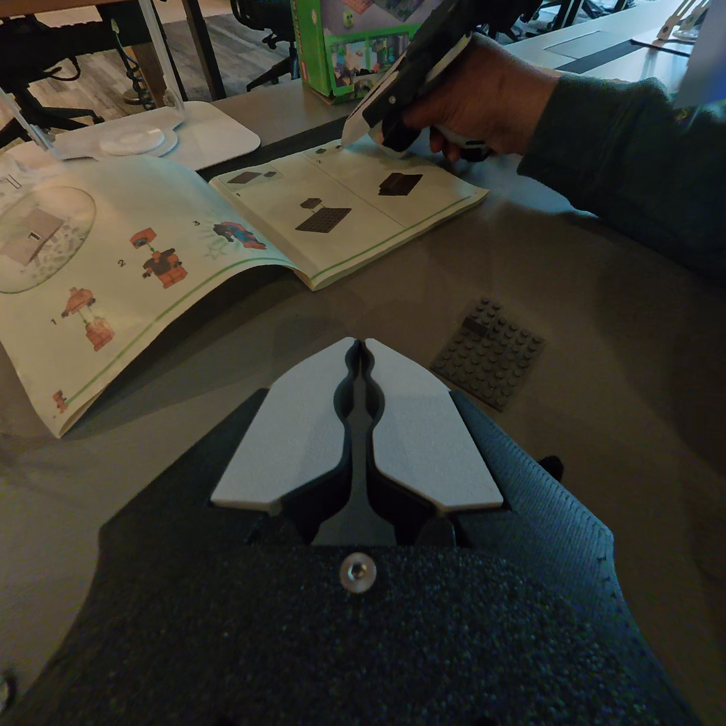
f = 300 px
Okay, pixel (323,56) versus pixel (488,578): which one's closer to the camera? Pixel (488,578).
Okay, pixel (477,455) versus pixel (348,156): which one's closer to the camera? Pixel (477,455).
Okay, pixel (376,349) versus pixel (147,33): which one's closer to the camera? Pixel (376,349).
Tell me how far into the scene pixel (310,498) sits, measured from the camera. About 6.6 cm.
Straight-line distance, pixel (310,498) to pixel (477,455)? About 4.1 cm.
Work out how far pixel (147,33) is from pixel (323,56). About 128.5 cm.
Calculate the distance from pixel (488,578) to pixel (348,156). About 37.5 cm.
